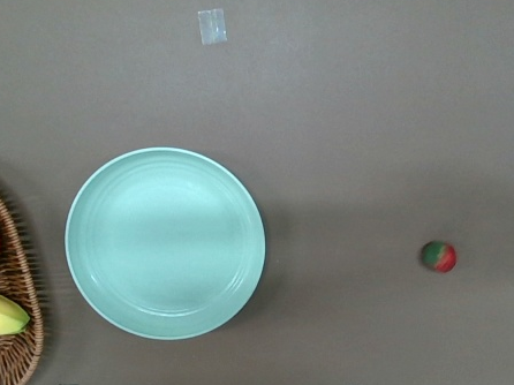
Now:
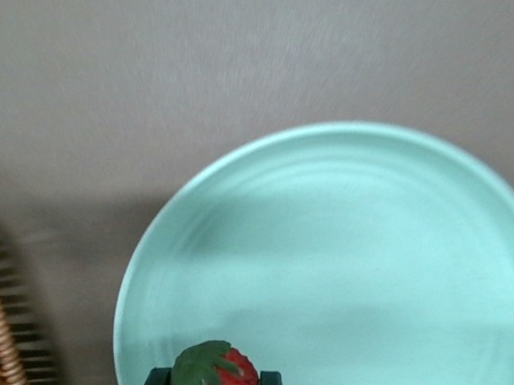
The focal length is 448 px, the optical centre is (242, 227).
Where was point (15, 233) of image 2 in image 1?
[21, 196]
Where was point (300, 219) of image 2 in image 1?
[152, 189]
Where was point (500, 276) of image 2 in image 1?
[244, 215]
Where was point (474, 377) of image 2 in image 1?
[239, 265]
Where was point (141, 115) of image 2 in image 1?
[78, 142]
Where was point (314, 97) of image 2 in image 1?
[156, 133]
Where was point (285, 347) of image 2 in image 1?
[149, 251]
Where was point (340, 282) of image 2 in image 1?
[173, 219]
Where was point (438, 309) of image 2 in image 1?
[220, 232]
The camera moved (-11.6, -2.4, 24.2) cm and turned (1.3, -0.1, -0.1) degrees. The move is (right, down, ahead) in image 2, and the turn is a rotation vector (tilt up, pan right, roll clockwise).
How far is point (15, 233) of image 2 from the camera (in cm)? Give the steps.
Match in image 1: (21, 196)
Lens distortion: small
With the camera's turn undone = (21, 196) rotated by (-1.3, 0.1, 0.1) degrees = (22, 206)
Parallax in y = 206 − 233 = -27 px
Pixels from centre = 206 − 227 = -21 px
Depth = (focal length × move down − pixels from centre × move ahead) ÷ parallax = (448 × (-2.4) − (-21) × 24.2) ÷ (-27) = (-1075.2 − (-508.2)) ÷ (-27) = -567 ÷ (-27) = 21.0 cm
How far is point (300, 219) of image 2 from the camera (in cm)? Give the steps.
Match in image 1: (152, 189)
Lens distortion: small
With the camera's turn undone = (152, 189) rotated by (-1.3, 0.1, 0.1) degrees = (153, 199)
Parallax in x = 153 − 300 = -147 px
Pixels from centre = 153 − 242 = -89 px
Depth = (focal length × move right − pixels from centre × move ahead) ÷ parallax = (448 × (-11.6) − (-89) × 24.2) ÷ (-147) = (-5196.8 − (-2153.8)) ÷ (-147) = -3043 ÷ (-147) = 20.7 cm
